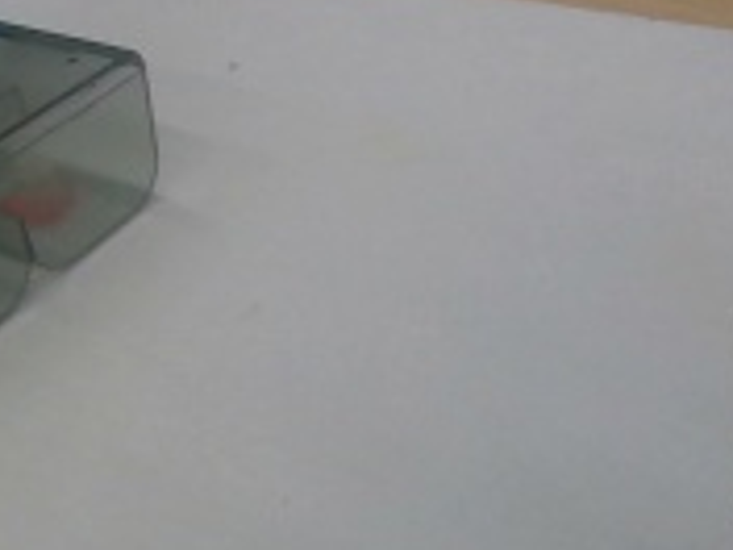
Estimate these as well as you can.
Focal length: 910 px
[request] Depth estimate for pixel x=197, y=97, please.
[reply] 35.6cm
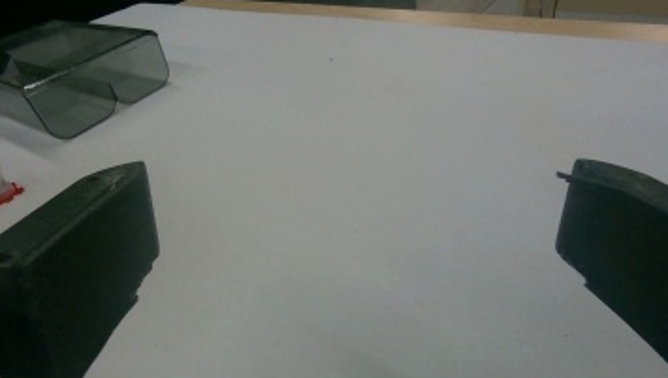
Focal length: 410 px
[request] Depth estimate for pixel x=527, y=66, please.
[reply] 31.8cm
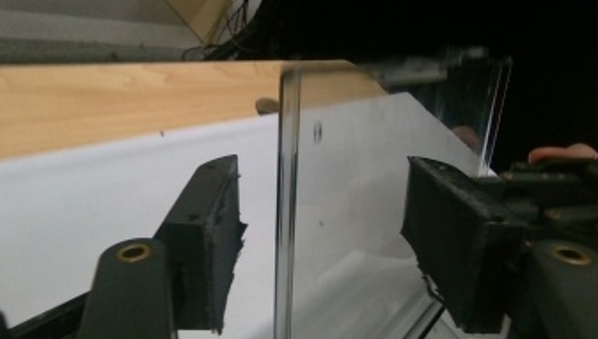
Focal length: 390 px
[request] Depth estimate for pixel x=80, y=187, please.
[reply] 20.2cm
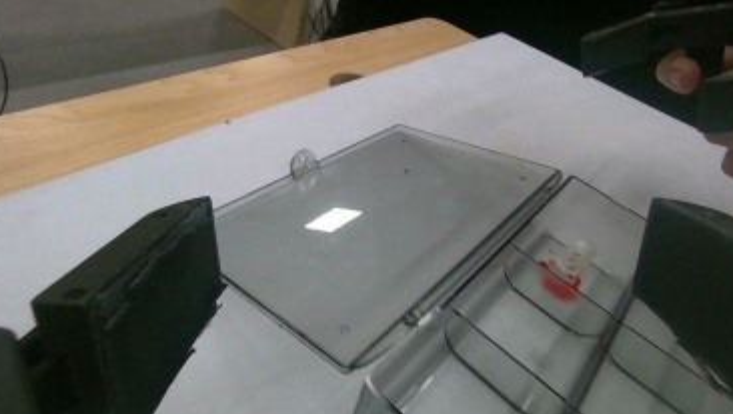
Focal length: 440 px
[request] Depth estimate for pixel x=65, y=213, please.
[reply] 21.8cm
